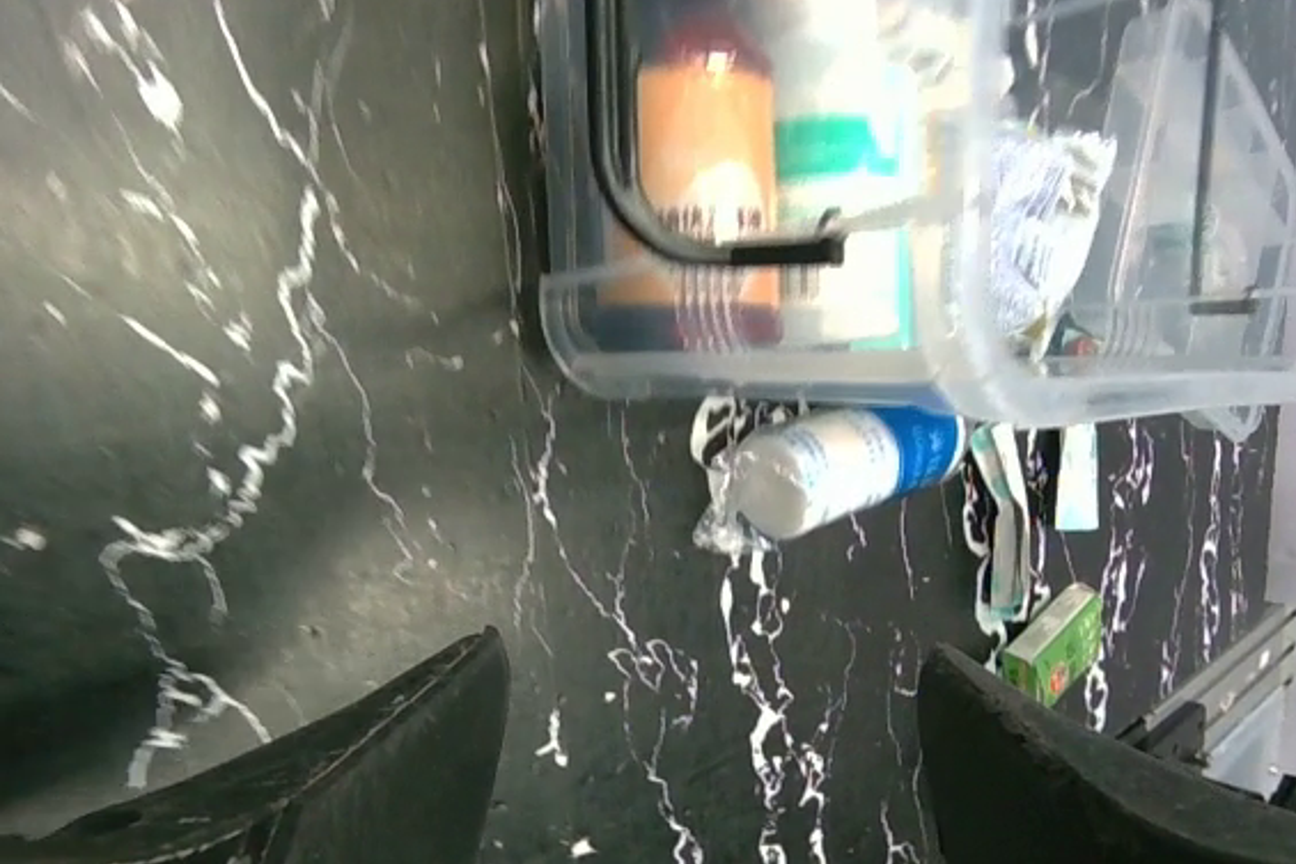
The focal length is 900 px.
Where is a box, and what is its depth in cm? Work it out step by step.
Location: (1058, 647)
Edges: (1034, 618), (1086, 670)
Span in pixels = sqrt((1086 - 1034)^2 + (670 - 618)^2) = 74 px
True span: about 3.4 cm
Distance = focal length * true span / span in pixels = 900 * 3.4 / 74 = 41.4 cm
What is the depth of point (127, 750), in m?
0.169
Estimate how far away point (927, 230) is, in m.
0.126
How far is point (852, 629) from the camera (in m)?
0.318
